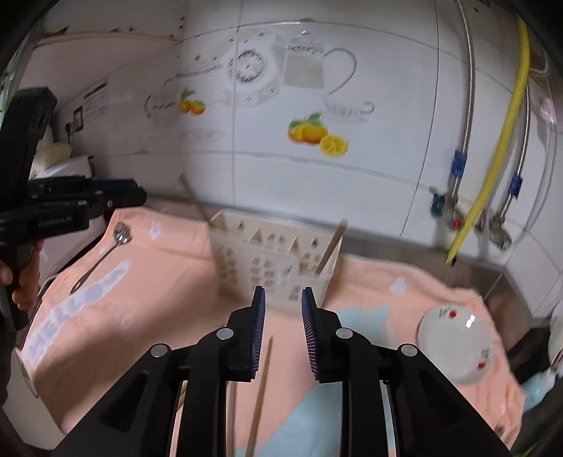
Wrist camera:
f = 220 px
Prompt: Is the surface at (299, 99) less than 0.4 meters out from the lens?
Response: Yes.

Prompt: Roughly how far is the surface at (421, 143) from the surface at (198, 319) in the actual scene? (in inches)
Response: 18.2

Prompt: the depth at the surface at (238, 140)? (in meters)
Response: 0.348

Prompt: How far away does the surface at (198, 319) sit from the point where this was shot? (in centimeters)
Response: 32.8

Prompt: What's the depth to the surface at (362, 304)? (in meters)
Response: 0.376

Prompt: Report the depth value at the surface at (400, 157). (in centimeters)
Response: 28.8

